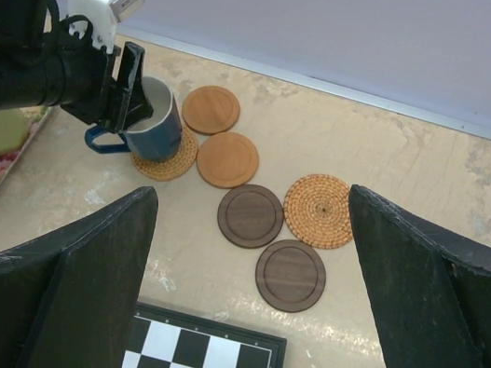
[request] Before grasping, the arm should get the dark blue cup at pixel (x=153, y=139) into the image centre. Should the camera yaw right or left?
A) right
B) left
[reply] B
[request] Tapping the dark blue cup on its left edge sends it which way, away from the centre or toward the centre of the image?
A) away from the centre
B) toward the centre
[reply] B
